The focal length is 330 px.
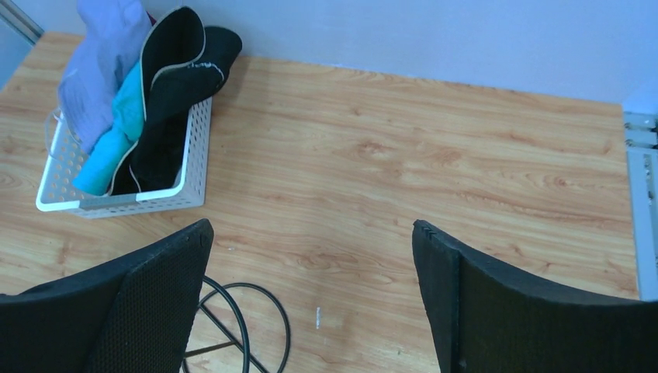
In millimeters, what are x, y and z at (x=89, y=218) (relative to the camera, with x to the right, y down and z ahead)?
(-370, 54, 518)

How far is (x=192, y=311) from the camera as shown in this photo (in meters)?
0.126

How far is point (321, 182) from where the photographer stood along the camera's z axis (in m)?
0.506

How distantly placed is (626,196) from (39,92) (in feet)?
3.306

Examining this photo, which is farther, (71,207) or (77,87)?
(77,87)

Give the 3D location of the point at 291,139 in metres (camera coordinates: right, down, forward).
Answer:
(-0.056, -0.073, 0.542)

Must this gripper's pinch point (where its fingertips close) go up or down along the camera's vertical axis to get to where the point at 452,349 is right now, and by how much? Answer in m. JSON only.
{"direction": "down", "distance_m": 0.031}

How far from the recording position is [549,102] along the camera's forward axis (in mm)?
519

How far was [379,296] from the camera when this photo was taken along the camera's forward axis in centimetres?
43.3

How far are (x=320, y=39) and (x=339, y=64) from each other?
0.058 meters

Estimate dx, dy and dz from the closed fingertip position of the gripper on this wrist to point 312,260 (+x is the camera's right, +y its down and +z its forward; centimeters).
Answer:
(-1.3, 8.5, 31.1)

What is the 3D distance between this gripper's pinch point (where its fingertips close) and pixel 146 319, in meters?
0.074

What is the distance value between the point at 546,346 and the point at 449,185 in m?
0.447

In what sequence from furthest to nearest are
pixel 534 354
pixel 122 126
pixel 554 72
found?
1. pixel 554 72
2. pixel 122 126
3. pixel 534 354

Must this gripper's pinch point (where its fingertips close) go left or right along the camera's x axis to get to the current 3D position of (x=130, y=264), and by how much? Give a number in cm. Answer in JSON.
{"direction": "left", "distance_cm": 4.8}

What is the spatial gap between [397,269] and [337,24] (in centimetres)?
37.1

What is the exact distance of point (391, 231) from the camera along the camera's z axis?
46.5cm

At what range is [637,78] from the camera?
461 mm

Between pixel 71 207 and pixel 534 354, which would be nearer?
pixel 534 354

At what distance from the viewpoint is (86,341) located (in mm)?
71

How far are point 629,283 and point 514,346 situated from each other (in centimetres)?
48.5

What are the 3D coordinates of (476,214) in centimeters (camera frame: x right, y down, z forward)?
(21.0, 4.2, 46.2)

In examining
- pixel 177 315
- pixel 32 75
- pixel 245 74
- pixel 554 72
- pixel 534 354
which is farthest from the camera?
pixel 32 75

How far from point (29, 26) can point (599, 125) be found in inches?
42.67

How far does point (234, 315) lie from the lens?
442 millimetres

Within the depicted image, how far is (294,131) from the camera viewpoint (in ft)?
1.796

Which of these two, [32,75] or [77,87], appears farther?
[32,75]
